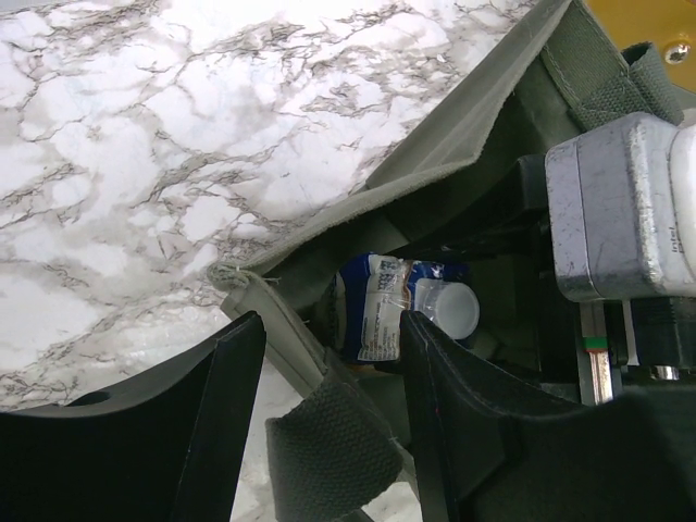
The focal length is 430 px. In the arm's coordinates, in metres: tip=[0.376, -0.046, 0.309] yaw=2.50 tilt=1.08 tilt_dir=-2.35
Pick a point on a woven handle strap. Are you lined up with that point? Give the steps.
Woven handle strap: pixel (332, 458)
Where the gripper would land if it went straight down: (269, 338)
Offset right in the image ~ -0.001 m
Offset up in the image ~ -0.046 m
Image right, in the arm's axes = (cos(yaw), sin(yaw)) = (cos(2.50), sin(2.50)) = (-0.801, 0.598)
Image up, in the arm's axes = (-sin(yaw), cos(yaw)) = (-0.598, -0.801)
Move = offset right * image right + offset up * image up = -0.001 * (-0.801, 0.598) + (-0.046) * (-0.598, -0.801) = (0.028, 0.036) m
Goal = tip + move = (0.376, -0.046) + (0.028, 0.036) = (0.404, -0.010) m
Distance to move = sqrt(0.028**2 + 0.036**2) = 0.046 m
Lined up (within 0.02 m)? 0.046 >= 0.02, so no
